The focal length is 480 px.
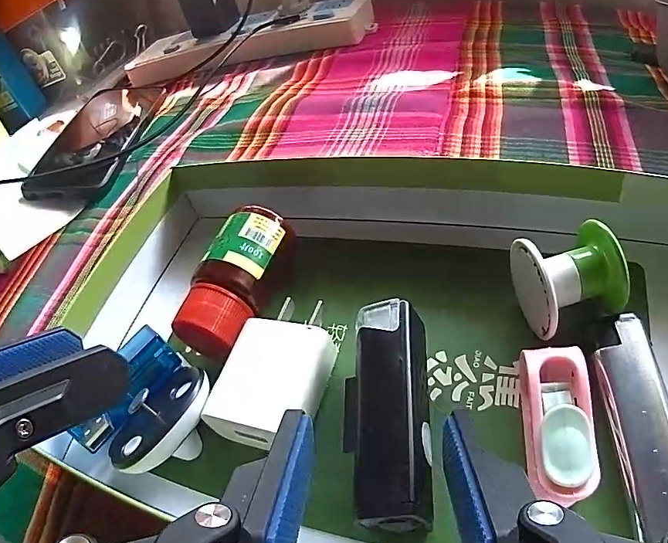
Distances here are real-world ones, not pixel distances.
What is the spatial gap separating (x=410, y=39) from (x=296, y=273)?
259mm

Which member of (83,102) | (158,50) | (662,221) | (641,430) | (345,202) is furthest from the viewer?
(83,102)

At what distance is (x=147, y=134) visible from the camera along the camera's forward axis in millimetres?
351

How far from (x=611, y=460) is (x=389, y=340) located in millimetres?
78

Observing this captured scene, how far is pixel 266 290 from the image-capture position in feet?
0.572

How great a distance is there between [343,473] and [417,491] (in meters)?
0.038

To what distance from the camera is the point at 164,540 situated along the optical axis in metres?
0.069

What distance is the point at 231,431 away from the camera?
0.144m

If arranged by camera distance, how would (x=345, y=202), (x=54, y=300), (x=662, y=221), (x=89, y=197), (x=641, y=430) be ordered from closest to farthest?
(x=641, y=430) → (x=662, y=221) → (x=345, y=202) → (x=54, y=300) → (x=89, y=197)

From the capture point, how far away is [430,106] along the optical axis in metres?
0.271

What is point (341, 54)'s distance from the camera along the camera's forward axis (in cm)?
35.8

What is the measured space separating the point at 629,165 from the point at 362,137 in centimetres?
14.6

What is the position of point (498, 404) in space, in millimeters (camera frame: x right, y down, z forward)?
(52, 42, 141)

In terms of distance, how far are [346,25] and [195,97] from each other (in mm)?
136

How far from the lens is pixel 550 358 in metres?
0.125

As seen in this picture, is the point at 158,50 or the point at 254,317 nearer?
the point at 254,317

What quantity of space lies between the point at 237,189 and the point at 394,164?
0.261 feet

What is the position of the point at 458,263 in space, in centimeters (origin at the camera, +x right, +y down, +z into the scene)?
(4.9, -0.3, 18.2)

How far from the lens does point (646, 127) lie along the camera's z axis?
0.220 m

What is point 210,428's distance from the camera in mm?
160

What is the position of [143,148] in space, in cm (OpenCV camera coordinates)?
(-14.4, -9.3, 33.0)

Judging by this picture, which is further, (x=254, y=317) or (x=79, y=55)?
(x=79, y=55)

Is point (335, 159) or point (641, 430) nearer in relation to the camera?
point (641, 430)
